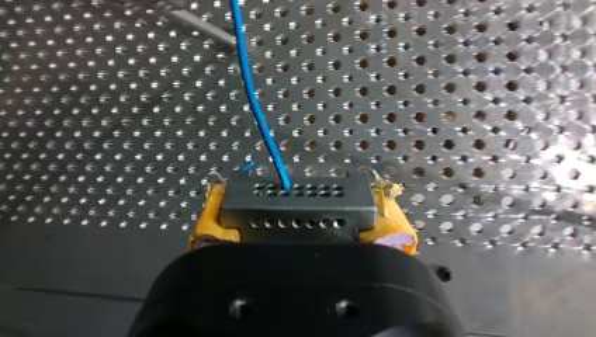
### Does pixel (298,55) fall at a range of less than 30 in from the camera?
Yes.

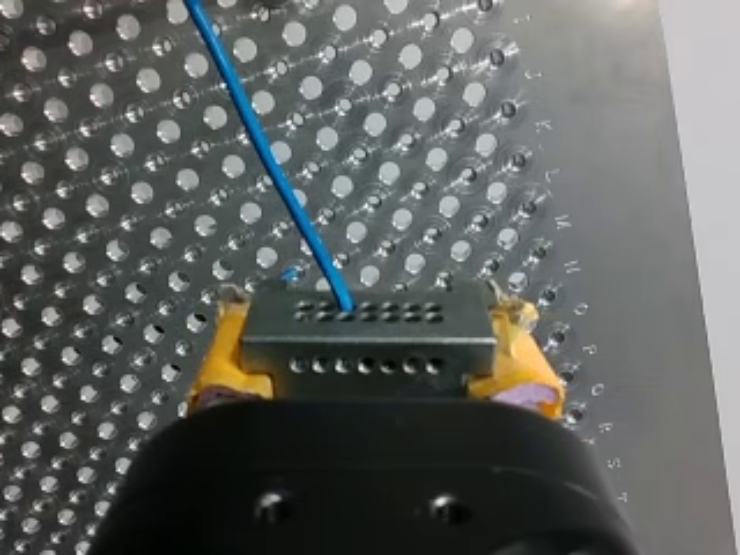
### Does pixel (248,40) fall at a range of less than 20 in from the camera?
Yes.

